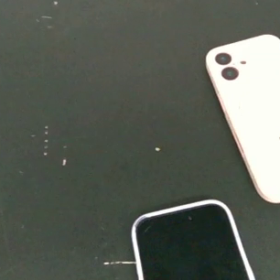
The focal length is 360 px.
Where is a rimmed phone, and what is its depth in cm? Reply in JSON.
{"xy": [196, 257], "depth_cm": 25.2}
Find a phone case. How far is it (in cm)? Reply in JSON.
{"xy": [278, 116], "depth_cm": 30.3}
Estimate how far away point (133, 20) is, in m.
0.40
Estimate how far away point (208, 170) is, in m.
0.29
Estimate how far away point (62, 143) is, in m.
0.33
